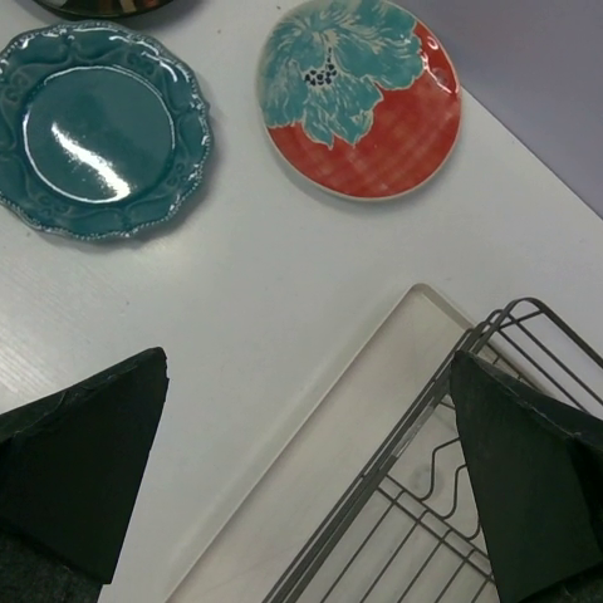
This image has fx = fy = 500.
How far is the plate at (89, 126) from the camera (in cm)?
45.6
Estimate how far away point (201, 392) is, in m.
0.462
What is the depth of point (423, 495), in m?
0.474
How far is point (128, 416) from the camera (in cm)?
12.2
